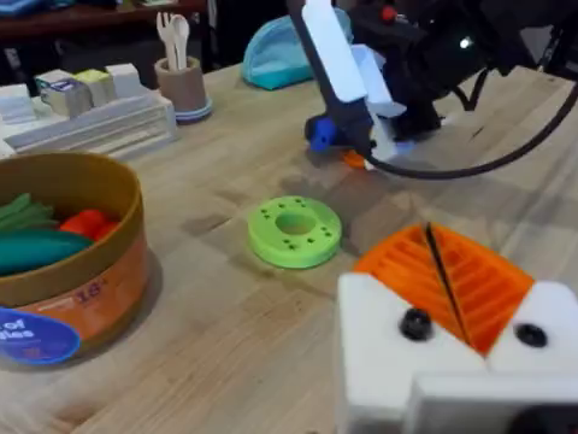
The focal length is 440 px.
nearer the camera? the spot at column 562, row 97 or the bright green disc @ column 294, row 232
Answer in JSON.
=> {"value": "bright green disc @ column 294, row 232"}
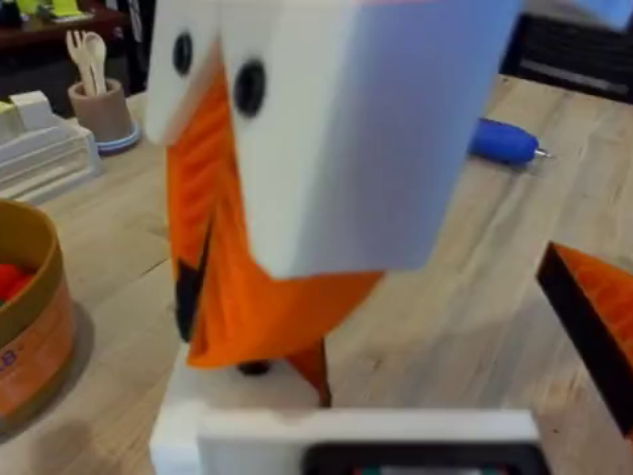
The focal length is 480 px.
nearer the camera? the spot at column 119, row 152 or the holder @ column 227, row 416
Answer in JSON.
=> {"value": "holder @ column 227, row 416"}
